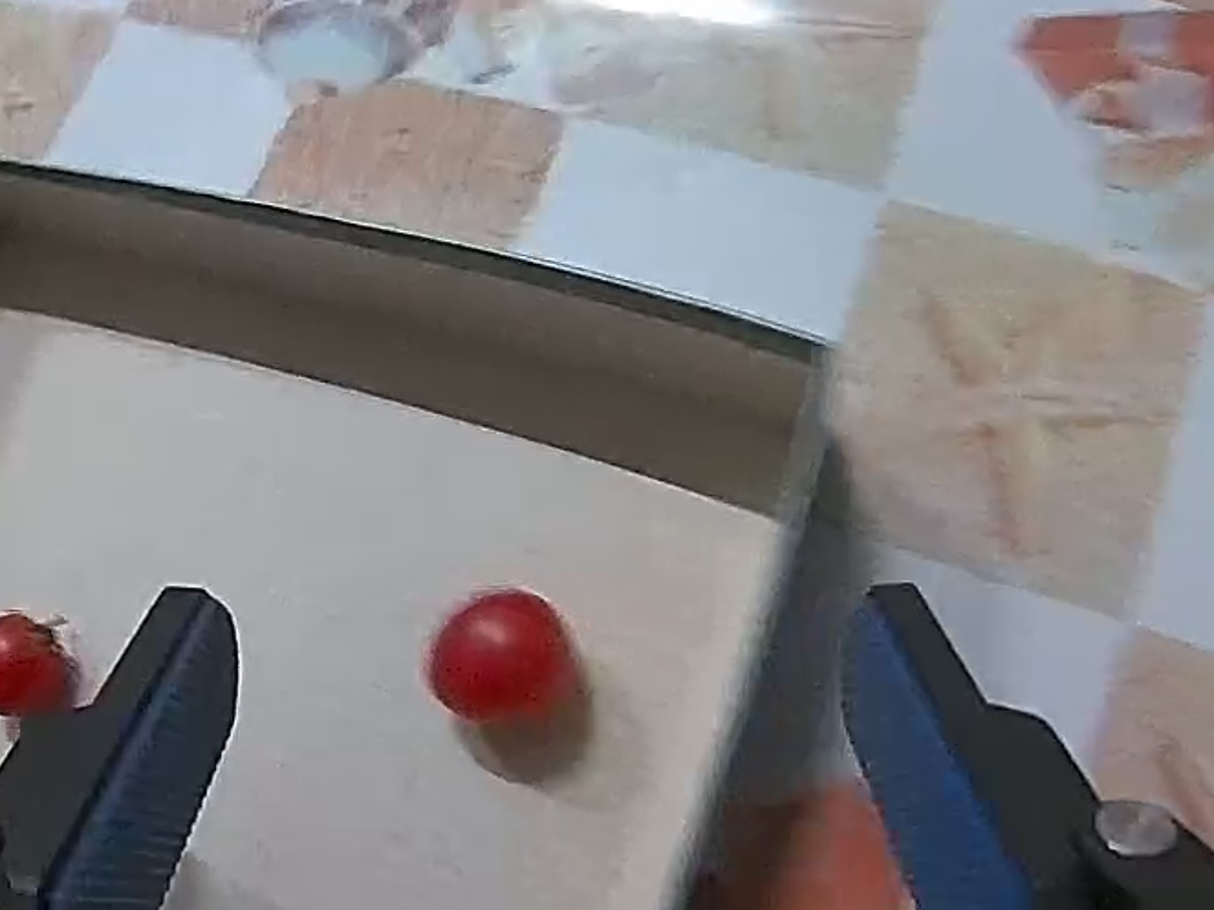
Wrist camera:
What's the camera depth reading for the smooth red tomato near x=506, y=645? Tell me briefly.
6.8 in from the camera.

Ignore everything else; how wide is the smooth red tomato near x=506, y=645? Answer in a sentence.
My estimate is 0.9 in.

